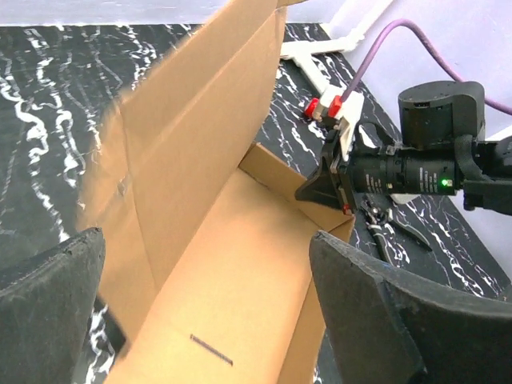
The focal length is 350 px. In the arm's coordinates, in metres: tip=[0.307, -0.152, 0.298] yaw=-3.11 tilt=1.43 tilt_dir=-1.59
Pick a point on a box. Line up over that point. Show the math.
Box: at (209, 294)
Where the gripper would land: (115, 337)
Gap right in the picture ≈ 0.107 m
Gap up in the picture ≈ 0.057 m
Picture right, in the arm's axes = (cos(yaw), sin(yaw)) = (cos(-3.11), sin(-3.11)) = (-1.000, -0.032)
Picture up, in the arm's axes = (-sin(yaw), cos(yaw)) = (0.032, -1.000)
Move = gap right × picture right + gap up × picture up = 0.107 × (-1.000, -0.032) + 0.057 × (0.032, -1.000) = (-0.105, -0.060) m
Goal = tip + move = (0.307, -0.152) + (-0.105, -0.060) = (0.202, -0.212) m
Length of the move = √((-0.105)² + (-0.060)²) = 0.121 m
Lined up to begin with (within 0.02 m)? 0.121 ≥ 0.02, so no
